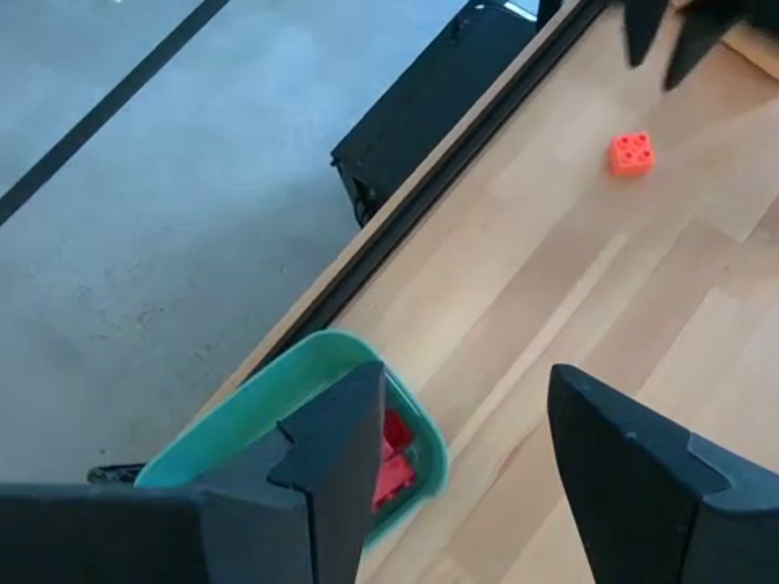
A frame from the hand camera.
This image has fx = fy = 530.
<question>Do we move right or left to line up with the teal bin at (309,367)?
A. left
B. right</question>
<answer>A</answer>
<question>How far does the TCP still need to travel forward to reach the level of the teal bin?
A. 27.8 cm
B. 52.2 cm</question>
<answer>A</answer>
